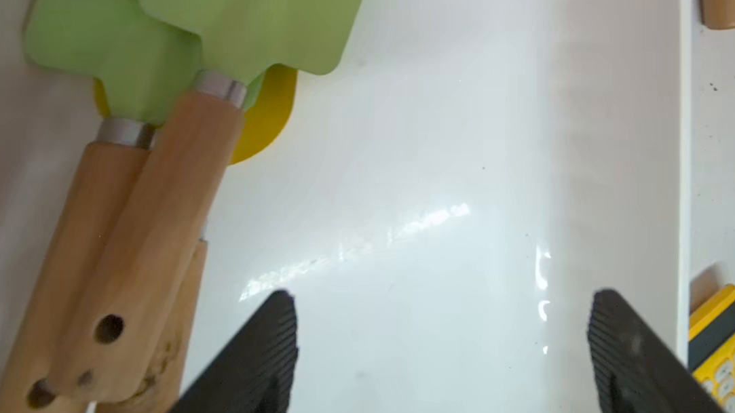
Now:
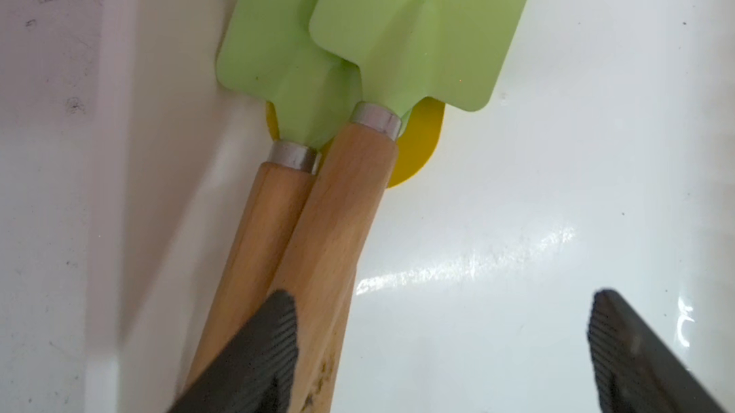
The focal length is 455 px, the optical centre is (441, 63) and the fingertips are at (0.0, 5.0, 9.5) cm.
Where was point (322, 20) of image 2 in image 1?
out of view
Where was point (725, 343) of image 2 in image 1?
[578, 275]
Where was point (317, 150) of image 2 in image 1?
[155, 126]
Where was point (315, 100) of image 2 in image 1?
[151, 74]
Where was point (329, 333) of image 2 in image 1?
[167, 311]
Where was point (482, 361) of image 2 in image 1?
[353, 324]
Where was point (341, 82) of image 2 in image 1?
[180, 54]
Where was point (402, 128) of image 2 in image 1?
[249, 99]
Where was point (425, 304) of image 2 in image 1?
[287, 274]
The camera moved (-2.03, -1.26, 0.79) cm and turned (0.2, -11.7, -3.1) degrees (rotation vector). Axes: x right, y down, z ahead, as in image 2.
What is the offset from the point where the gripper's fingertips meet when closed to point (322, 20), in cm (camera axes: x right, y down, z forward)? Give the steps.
Same point in image 1: out of view, so can't triangulate
Estimated depth ≈ 15.5 cm
Right of the camera = (x - centre x) × depth / focal length = (322 - 441) × 15.5 / 455 = -4.1 cm
Down from the camera = (y - centre y) × depth / focal length = (20 - 63) × 15.5 / 455 = -1.5 cm
From the fingertips = (right, down, depth) - fingertips = (-4.1, -1.5, 15.5) - (0.0, 5.0, 9.5) = (-4.1, -6.5, 6.0) cm
Is that point where the fingertips would close? no
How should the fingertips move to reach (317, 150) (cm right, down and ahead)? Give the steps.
Same point in image 1: (155, 126)
Lens distortion: small
Corrected for the turn = (155, 126) rotated by (-0.2, 11.7, 3.1) degrees = (269, 110)
Disparity in x = 269 - 317 = -48 px
Pixels from centre = 269 - 441 = -172 px
Depth = (focal length × move right - pixels from centre × move ahead) / disparity = (455 × (-2.03) - (-172) × 0.79) / (-48) = (-923.65 - (-135.88)) / (-48) = -787.77 / (-48) = 16.4 cm
Right of the camera = (x - centre x) × depth / focal length = (317 - 441) × 16.4 / 455 = -4.5 cm
Down from the camera = (y - centre y) × depth / focal length = (150 - 63) × 16.4 / 455 = 3.1 cm
From the fingertips = (right, down, depth) - fingertips = (-4.5, 3.1, 16.4) - (0.0, 5.0, 9.5) = (-4.5, -1.9, 6.9) cm
Is that point where the fingertips would close? no
